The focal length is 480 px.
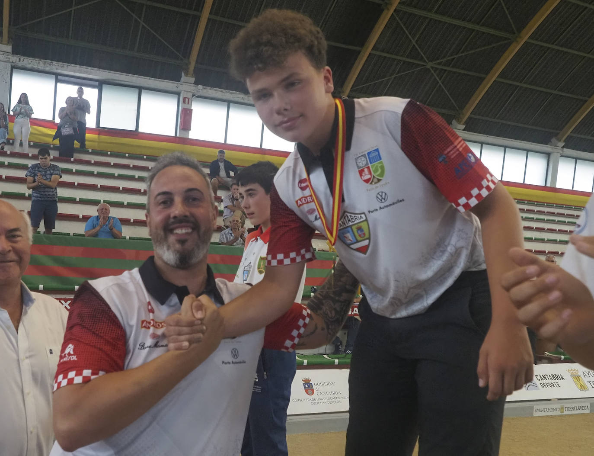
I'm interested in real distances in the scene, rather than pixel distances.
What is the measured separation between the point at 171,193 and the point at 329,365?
3.46 m

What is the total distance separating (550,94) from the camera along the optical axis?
661 inches

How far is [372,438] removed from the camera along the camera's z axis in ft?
5.10

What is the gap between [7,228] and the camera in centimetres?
221

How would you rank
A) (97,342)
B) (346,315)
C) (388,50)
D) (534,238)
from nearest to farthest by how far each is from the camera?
(97,342) < (346,315) < (534,238) < (388,50)

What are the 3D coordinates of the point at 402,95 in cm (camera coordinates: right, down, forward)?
(354, -443, 1600)

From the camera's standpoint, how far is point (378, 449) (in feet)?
5.08

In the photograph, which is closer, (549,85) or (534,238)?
(534,238)

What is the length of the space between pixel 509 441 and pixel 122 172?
9630mm

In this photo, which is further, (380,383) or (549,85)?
(549,85)

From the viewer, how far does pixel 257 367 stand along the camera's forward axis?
247cm

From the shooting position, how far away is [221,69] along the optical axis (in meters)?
14.7

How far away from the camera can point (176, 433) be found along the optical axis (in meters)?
1.45

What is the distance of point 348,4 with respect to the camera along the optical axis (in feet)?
44.7

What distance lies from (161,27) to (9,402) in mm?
13530

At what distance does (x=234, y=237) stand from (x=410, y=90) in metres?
11.3

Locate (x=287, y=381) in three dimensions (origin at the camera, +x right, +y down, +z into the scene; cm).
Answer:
(-5, 85, 264)

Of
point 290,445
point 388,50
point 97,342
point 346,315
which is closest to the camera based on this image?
point 97,342

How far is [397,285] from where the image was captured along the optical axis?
140cm

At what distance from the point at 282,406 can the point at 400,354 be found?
137 centimetres

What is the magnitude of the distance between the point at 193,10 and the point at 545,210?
1203 centimetres

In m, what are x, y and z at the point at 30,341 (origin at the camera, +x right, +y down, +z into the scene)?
(-1.16, 0.49, 2.08)

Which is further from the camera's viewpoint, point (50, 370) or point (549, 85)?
point (549, 85)
